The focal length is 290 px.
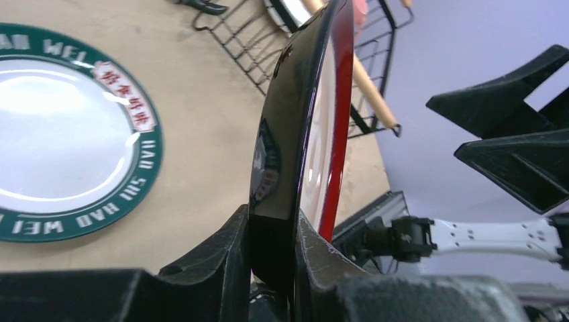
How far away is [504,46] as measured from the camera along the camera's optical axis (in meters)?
0.68

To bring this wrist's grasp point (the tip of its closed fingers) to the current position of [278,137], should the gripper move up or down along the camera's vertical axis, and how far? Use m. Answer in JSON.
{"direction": "up", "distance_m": 0.033}

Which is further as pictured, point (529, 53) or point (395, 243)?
point (529, 53)

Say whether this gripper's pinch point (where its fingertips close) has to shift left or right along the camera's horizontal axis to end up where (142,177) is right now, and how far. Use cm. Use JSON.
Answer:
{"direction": "left", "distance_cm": 15.1}

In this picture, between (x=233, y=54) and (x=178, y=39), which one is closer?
(x=178, y=39)

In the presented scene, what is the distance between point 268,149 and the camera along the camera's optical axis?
10.4 cm

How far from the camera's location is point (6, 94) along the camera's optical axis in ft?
0.82

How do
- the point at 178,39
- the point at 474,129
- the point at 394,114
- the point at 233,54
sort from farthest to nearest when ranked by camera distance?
the point at 394,114, the point at 233,54, the point at 178,39, the point at 474,129

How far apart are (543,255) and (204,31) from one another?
670 millimetres

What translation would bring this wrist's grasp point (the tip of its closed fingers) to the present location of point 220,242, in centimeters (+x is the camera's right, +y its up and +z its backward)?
(-1.5, -0.1, 5.5)

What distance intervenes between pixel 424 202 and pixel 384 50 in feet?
1.51

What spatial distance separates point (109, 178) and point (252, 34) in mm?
369

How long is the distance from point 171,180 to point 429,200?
2.434ft

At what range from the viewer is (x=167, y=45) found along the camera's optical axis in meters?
0.40

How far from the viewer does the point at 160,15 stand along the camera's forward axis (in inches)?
15.79

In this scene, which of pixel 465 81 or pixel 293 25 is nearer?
pixel 293 25

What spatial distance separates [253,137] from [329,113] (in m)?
0.26

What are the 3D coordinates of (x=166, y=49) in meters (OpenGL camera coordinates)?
(-0.168, 0.155, -0.395)

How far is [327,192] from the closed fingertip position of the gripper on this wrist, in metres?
0.12

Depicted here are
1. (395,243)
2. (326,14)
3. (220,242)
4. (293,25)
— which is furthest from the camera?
(395,243)

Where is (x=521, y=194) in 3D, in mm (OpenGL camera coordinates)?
(182, -25, -222)

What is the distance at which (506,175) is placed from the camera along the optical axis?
221 millimetres

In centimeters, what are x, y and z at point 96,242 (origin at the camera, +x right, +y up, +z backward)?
(-19.2, -8.0, -28.7)

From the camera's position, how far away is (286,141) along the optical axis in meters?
0.10

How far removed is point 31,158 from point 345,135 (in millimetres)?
281

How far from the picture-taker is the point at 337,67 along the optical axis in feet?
0.73

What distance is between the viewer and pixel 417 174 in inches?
33.49
